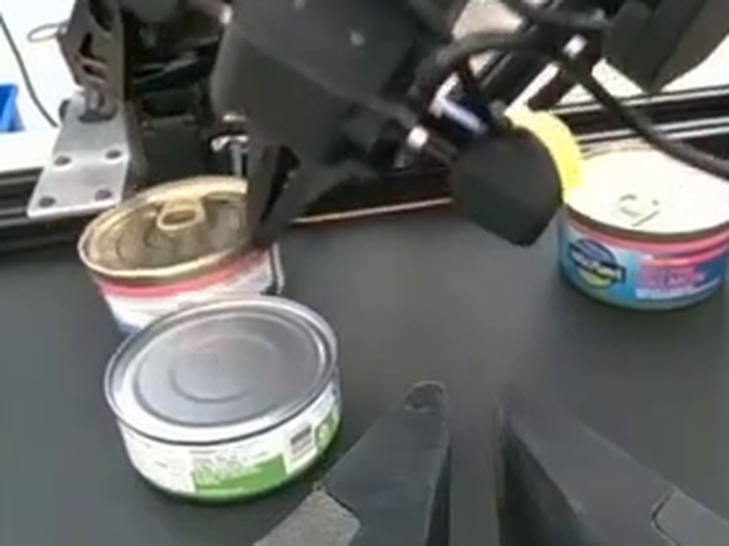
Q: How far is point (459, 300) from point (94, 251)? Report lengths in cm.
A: It comes to 16.5 cm.
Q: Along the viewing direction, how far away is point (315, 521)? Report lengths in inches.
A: It's 2.7 in away.
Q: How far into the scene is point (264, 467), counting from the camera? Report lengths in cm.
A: Roughly 28.5 cm from the viewpoint.
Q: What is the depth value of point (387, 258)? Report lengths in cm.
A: 42.8 cm.
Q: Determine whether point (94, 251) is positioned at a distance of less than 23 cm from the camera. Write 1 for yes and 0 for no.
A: 0
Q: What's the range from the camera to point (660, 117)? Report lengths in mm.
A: 533 mm from the camera.
